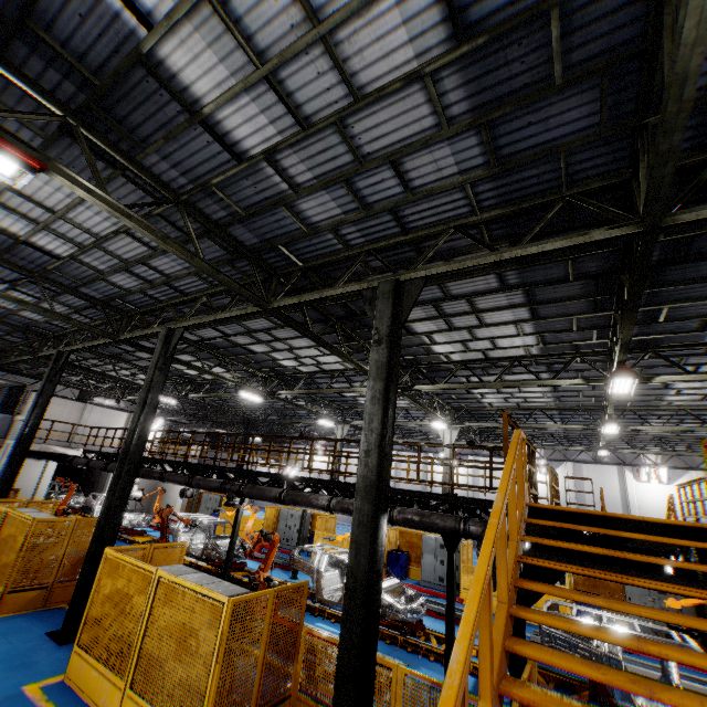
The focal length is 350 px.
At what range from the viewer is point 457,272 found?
256 inches

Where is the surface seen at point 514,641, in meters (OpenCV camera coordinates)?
(1.45, 2.60, 3.19)

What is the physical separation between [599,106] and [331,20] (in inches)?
141

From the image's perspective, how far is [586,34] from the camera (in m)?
3.99

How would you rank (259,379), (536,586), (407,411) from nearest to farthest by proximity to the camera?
(536,586), (259,379), (407,411)

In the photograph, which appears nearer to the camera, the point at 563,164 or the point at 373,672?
the point at 373,672

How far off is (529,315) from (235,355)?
12.6 m

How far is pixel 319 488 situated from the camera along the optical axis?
38.5 ft

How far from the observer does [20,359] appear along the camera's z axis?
1809 centimetres

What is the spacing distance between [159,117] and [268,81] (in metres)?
2.07

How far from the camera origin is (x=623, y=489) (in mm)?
27375

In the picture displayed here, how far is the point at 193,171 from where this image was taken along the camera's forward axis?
6539 mm

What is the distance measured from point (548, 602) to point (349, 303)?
9.89 metres

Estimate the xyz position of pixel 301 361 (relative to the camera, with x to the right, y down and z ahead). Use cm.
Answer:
(-245, 39, 1650)

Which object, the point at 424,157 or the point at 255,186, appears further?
the point at 255,186

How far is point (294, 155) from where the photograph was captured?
5.94 meters

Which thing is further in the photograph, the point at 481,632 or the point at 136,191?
the point at 136,191

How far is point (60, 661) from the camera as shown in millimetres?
7355

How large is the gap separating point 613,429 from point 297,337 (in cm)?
1396

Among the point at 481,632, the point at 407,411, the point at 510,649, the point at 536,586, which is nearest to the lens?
the point at 481,632

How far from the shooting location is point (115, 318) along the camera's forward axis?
44.8 ft

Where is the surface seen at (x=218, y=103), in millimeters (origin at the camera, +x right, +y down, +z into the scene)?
(-1980, -3661, 5172)

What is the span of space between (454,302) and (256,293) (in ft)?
17.7
